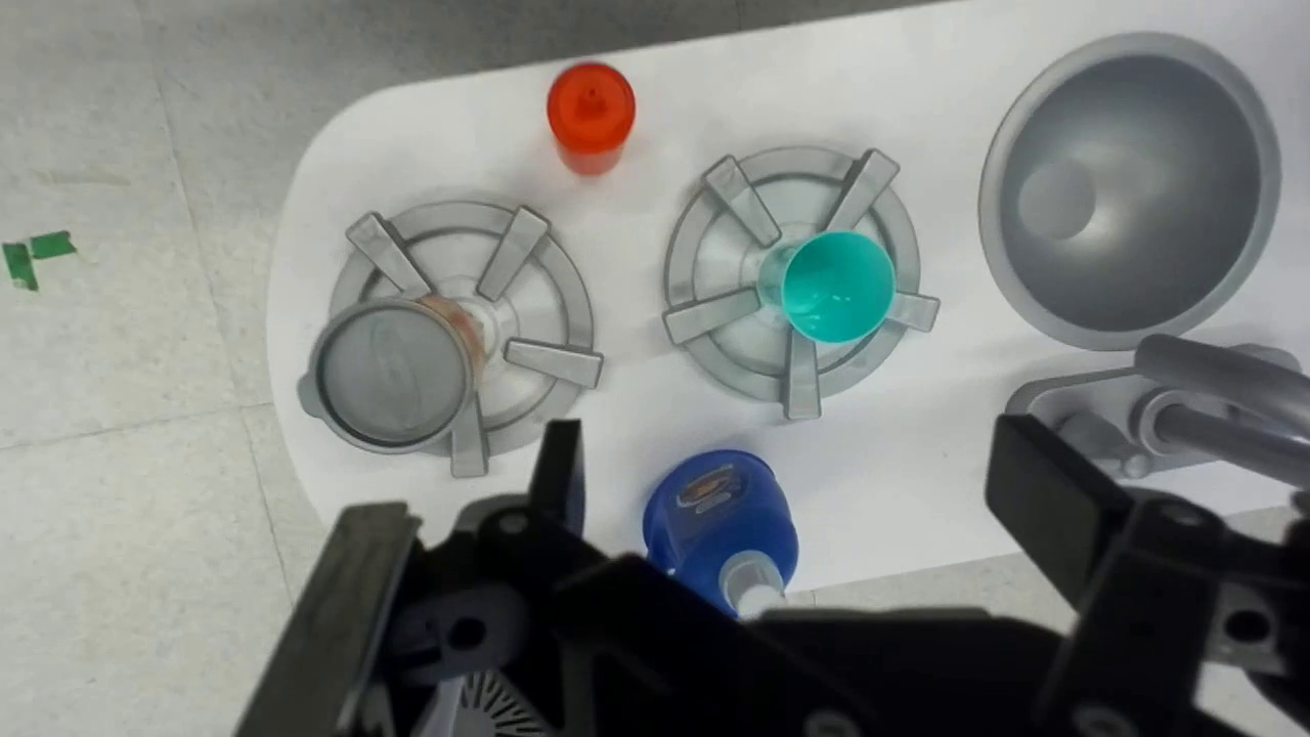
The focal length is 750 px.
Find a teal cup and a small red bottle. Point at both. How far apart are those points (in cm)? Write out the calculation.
Teal cup: at (838, 287), depth ≈ 32.0 cm
Small red bottle: at (593, 112), depth ≈ 31.9 cm
Gap across the image ≈ 12.8 cm
Depth gap = 32.0 − 31.9 = 0.1 cm
Straight-line distance = √(gap across the image² + depth gap²) = √(12.8² + 0.1²) = 12.8 cm
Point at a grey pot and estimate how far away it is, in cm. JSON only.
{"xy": [390, 374], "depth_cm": 31.1}
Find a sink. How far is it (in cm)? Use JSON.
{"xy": [1130, 196], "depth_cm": 41.1}
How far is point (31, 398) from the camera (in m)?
0.855
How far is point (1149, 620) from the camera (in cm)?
8.6
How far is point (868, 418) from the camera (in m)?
0.407
